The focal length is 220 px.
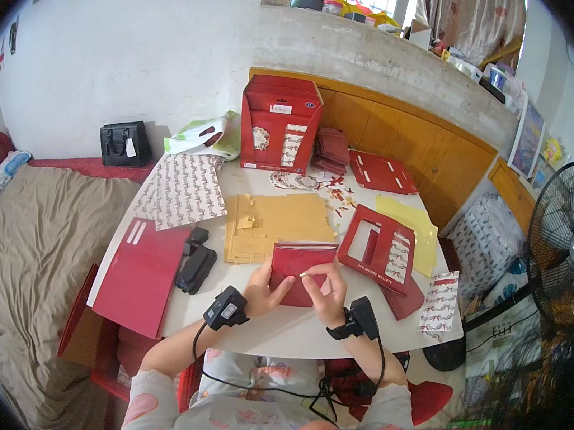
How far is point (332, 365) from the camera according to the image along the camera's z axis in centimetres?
54.8

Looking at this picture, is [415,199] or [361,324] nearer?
[361,324]

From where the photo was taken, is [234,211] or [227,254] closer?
[227,254]

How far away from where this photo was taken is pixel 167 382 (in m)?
0.239

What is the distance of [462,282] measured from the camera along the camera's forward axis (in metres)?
1.031

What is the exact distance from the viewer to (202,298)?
391 mm

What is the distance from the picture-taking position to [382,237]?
522 mm

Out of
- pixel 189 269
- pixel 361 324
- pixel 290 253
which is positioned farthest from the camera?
pixel 189 269

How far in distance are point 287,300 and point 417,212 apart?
552 millimetres

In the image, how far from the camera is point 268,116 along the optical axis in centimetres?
52.7

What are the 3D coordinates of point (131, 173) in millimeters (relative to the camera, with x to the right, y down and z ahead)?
(-674, -182, 767)

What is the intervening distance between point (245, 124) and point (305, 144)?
0.571ft

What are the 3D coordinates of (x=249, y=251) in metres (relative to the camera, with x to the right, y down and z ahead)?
(-0.080, 0.079, 0.466)

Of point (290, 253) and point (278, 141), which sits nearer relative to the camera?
point (290, 253)

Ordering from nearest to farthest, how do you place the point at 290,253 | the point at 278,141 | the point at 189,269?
the point at 290,253 < the point at 189,269 < the point at 278,141

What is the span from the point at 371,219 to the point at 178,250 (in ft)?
1.610

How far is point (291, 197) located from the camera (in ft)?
1.953

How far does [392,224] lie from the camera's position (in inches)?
22.17

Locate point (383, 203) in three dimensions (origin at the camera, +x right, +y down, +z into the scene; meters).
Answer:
(0.306, -0.038, 0.649)

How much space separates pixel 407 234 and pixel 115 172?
3.794ft

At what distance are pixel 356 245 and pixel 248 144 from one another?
15.46 inches

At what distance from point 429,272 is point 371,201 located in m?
0.279

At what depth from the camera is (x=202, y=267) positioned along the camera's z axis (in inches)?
16.41
